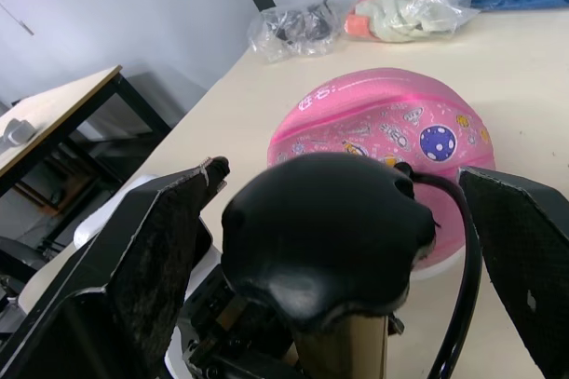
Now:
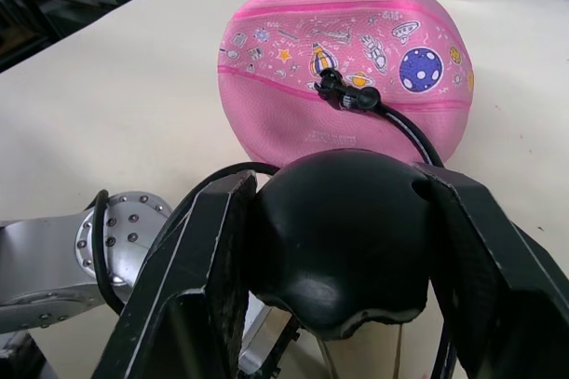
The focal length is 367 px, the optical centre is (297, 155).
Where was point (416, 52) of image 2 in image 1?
[429, 130]
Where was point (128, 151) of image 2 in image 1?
hidden
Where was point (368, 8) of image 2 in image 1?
[377, 106]
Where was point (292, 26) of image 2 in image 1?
[321, 134]
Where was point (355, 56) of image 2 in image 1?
[379, 142]
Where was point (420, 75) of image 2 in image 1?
[439, 148]
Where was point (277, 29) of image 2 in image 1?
[310, 139]
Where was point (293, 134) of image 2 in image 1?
hidden
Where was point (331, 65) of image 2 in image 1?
[362, 154]
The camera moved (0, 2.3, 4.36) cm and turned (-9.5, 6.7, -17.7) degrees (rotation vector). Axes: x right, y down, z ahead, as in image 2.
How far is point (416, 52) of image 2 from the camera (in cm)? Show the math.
Match in image 1: (429, 130)
Lens distortion: small
Corrected for the turn = (429, 130) rotated by (9.5, -6.7, 17.7) degrees = (395, 105)
Parallax in y = 105 - 52 = 53 px
Pixels from centre = 105 - 155 = -50 px
Depth = (focal length * move down - pixels from centre * move ahead) / parallax = (367 * 2.3 - (-50) * 4.36) / 53 = (844.1 - (-218)) / 53 = 1062.1 / 53 = 20.0 cm
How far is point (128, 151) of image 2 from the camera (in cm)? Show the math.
Match in image 1: hidden, so can't triangulate
Estimated depth ≈ 38.7 cm
